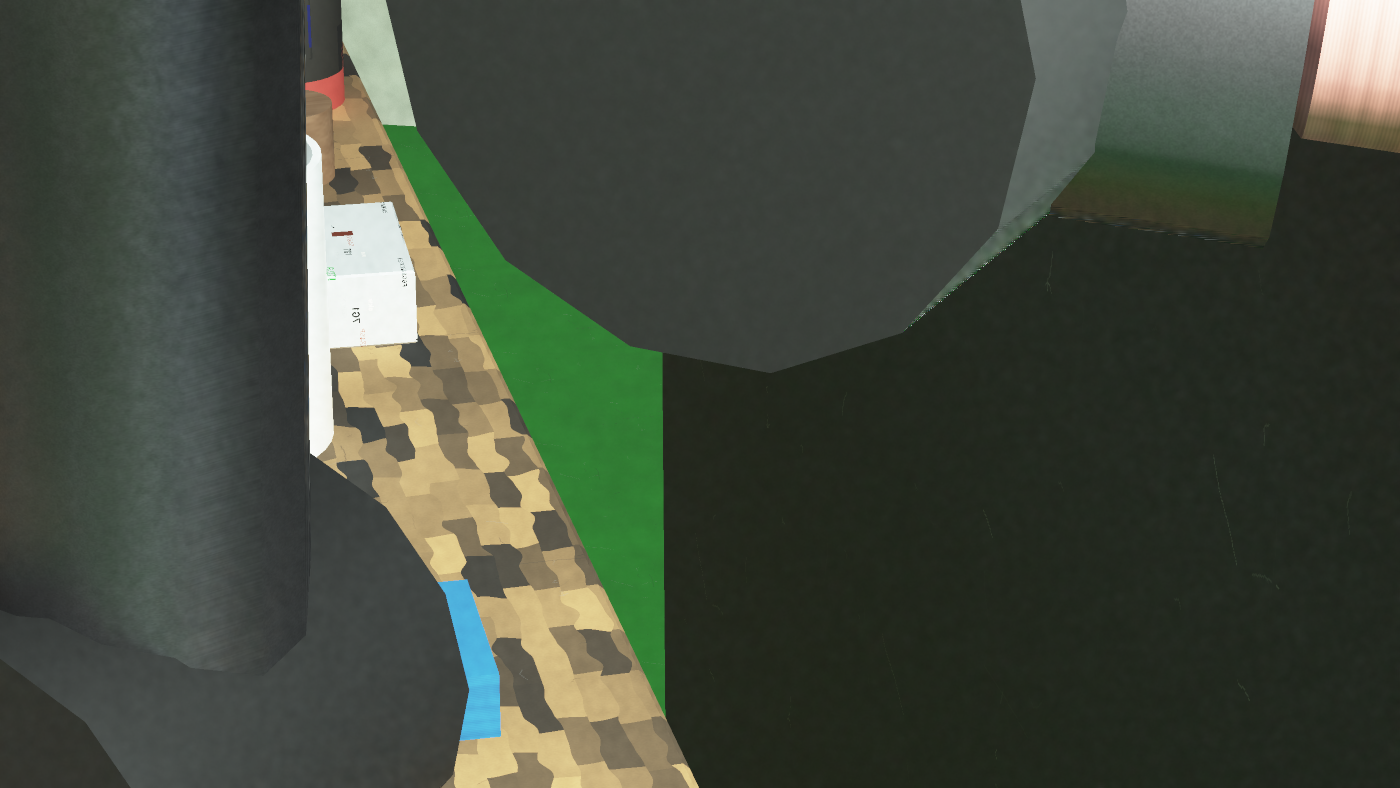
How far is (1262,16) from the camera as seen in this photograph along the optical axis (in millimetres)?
587

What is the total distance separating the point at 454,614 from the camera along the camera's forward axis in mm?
1195

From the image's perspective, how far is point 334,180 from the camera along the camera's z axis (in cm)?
159.7

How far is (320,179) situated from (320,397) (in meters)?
0.076

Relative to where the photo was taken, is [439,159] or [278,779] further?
[278,779]

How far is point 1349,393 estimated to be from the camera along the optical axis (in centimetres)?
123.0

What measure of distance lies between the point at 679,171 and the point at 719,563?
1577mm

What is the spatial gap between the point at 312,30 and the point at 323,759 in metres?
0.821

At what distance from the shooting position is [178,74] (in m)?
0.791

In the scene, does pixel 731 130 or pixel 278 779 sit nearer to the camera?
pixel 731 130

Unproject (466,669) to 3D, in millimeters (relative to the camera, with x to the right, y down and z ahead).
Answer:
(-68, 81, 1162)

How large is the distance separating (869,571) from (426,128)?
48.84 inches

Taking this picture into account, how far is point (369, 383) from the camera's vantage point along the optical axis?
140.8 cm

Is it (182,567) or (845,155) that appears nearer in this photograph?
(845,155)

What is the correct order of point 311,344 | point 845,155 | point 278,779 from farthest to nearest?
point 311,344 > point 278,779 > point 845,155

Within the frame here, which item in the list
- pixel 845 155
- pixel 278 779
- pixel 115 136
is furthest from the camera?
pixel 278 779

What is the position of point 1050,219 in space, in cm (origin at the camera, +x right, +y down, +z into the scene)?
(13.4, -6.7, 151.6)

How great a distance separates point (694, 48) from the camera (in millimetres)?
586

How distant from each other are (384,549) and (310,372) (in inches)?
17.19

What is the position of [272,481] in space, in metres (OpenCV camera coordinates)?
(-0.091, 0.019, 0.846)

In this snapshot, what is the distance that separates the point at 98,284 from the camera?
2.640 feet

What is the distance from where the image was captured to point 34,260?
2.639ft

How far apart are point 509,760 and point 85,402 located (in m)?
0.361
